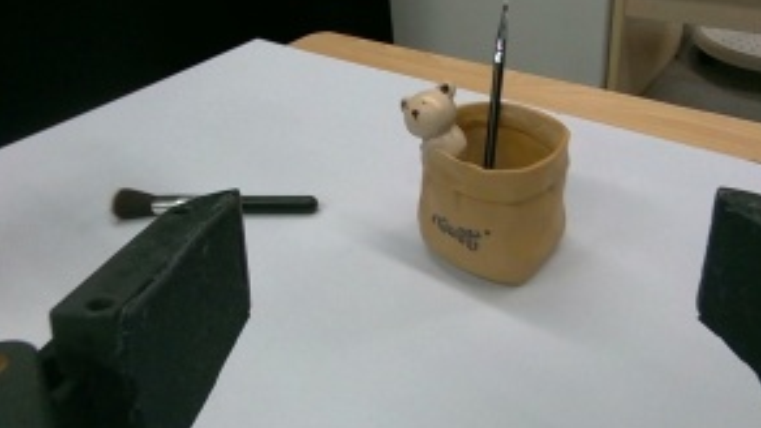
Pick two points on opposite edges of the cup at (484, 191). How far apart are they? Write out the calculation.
Actual size ~ 7.2 cm
Edge pixels: (424, 188), (562, 196)
Apparent size = sqrt((562 - 424)**2 + (196 - 188)**2) = 138 px
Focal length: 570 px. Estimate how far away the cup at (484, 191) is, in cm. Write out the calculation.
Depth = focal length * actual size / apparent size = 570 * 7.2 / 138 = 29.7 cm
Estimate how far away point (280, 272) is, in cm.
33.8
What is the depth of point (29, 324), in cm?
32.0
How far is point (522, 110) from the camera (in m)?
0.320
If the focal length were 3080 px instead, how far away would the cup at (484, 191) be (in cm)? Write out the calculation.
Depth = focal length * actual size / apparent size = 3080 * 7.2 / 138 = 160.7 cm
